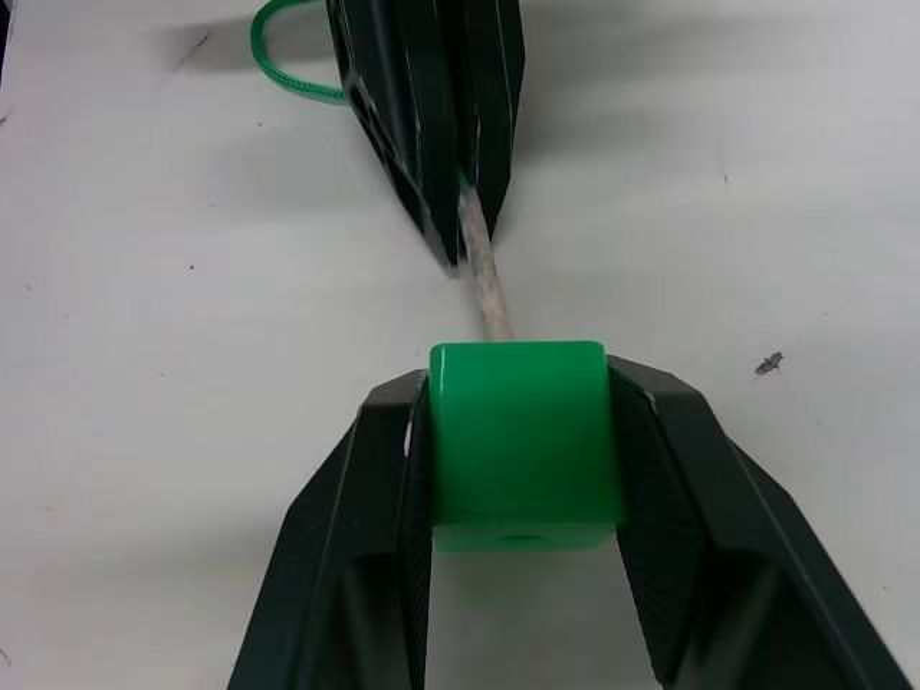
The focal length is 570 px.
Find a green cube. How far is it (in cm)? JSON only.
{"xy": [519, 437], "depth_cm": 8.0}
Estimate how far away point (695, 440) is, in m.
0.067
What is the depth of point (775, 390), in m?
0.117
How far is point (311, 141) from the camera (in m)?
0.131
